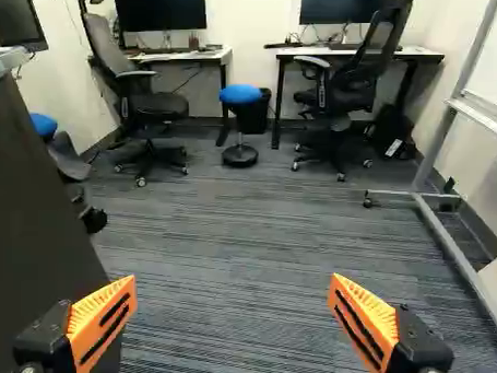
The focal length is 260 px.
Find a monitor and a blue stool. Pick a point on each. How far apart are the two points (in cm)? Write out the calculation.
Monitor: pixel (152, 3), depth ≈ 223.7 cm
Blue stool: pixel (239, 98), depth ≈ 185.6 cm
Gap in the image plane ≈ 125.1 cm
Depth gap = 223.7 - 185.6 = 38.1 cm
Straight-line distance = sqrt(gap in the image plane^2 + depth gap^2) = sqrt(125.1^2 + 38.1^2) = 130.8 cm
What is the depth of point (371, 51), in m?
1.58
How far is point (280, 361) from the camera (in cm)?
100.2
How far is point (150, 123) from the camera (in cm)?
184.7
